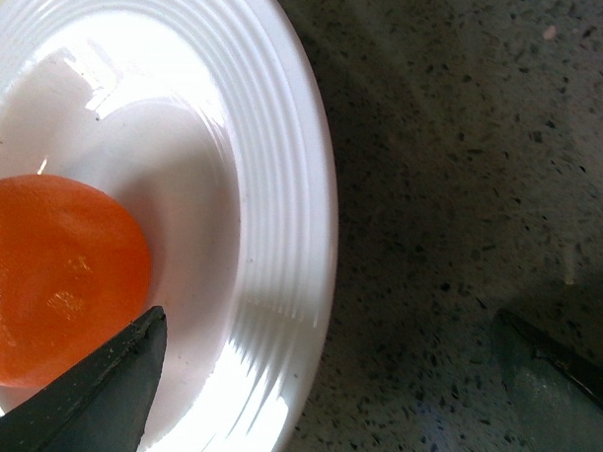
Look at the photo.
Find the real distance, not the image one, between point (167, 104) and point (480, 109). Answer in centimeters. 11 centimeters
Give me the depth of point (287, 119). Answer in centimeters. 9 centimeters
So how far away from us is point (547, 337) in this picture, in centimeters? 9 centimeters
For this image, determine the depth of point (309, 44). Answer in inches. 5 inches
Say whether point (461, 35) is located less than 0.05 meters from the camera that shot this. no
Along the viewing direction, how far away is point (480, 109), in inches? 4 inches
